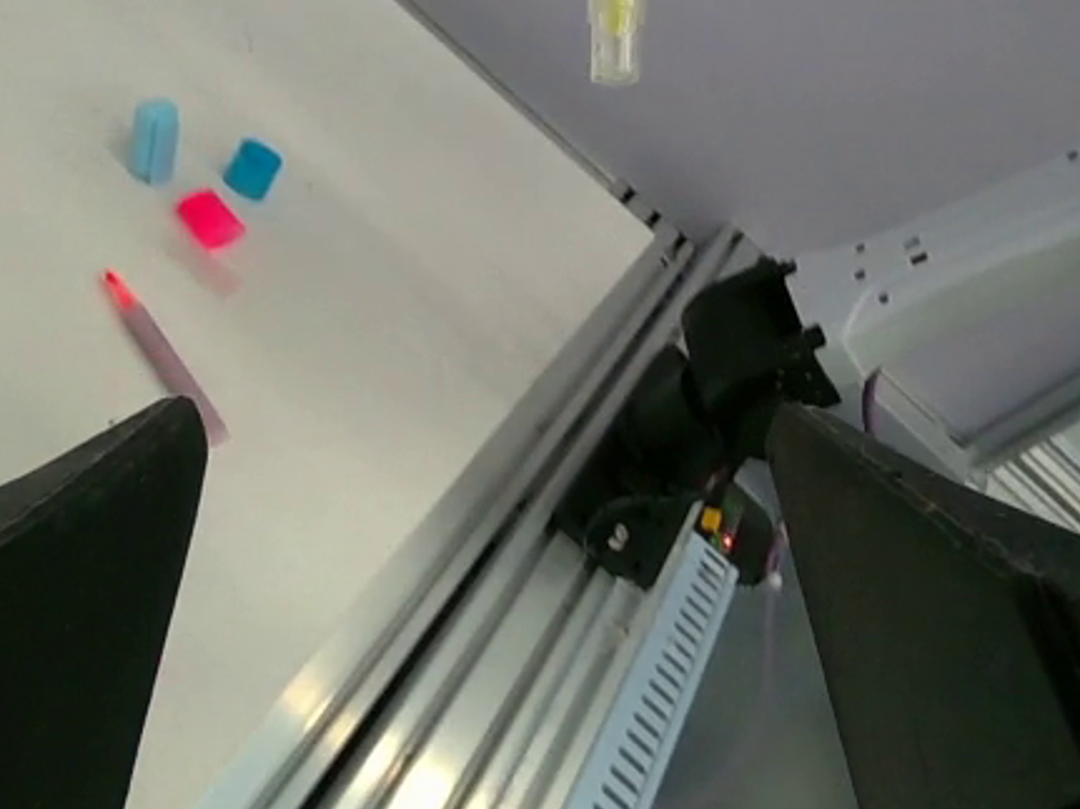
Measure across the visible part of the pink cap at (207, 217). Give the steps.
True span ≈ 3.7 cm
Edges: (187, 195), (231, 244)
Span in the image = √((231 - 187)² + (244 - 195)²) = 66 px
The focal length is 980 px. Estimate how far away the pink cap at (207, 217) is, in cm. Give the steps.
Distance = focal length · true span / span in the image = 980 · 3.7 / 66 = 54.9 cm
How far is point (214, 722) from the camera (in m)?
0.390
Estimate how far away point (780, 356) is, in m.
0.502
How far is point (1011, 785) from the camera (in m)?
0.082
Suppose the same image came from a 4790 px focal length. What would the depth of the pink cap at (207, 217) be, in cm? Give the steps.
Distance = focal length · true span / span in the image = 4790 · 3.7 / 66 = 268.5 cm
